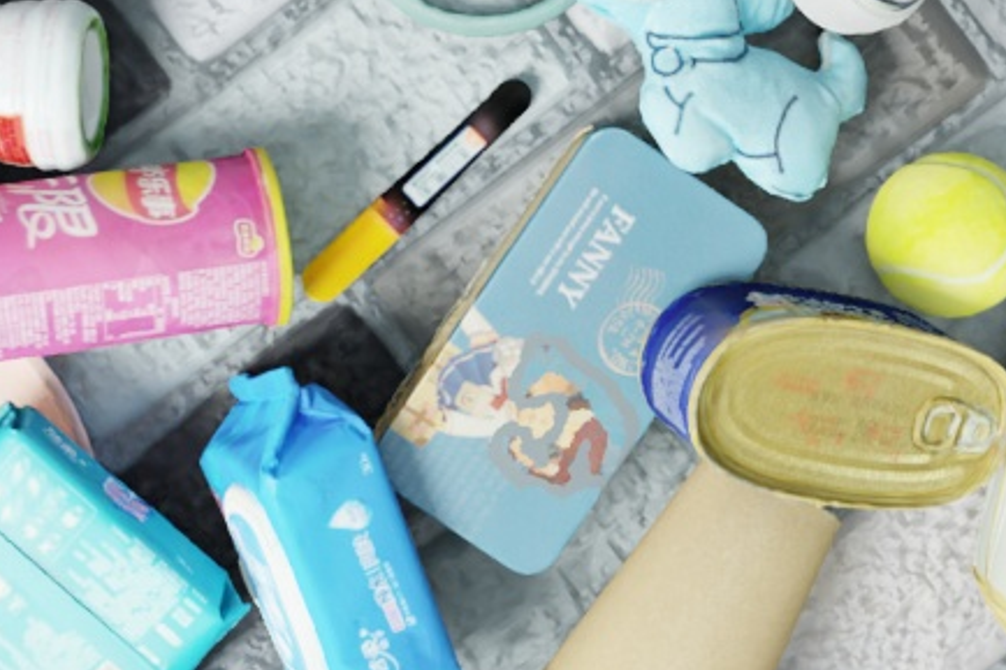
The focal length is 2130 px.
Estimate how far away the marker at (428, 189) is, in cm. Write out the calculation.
Edge pixels: (304, 299), (528, 83)
Actual size across the view ~ 12.7 cm
Apparent size = sqrt((528 - 304)**2 + (299 - 83)**2) = 311 px
Distance = focal length * actual size / apparent size = 2130 * 12.7 / 311 = 87.0 cm
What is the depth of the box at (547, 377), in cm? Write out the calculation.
Edge pixels: (687, 175), (443, 527)
Actual size across the view ~ 17.1 cm
Apparent size = sqrt((687 - 443)**2 + (527 - 175)**2) = 428 px
Distance = focal length * actual size / apparent size = 2130 * 17.1 / 428 = 85.1 cm
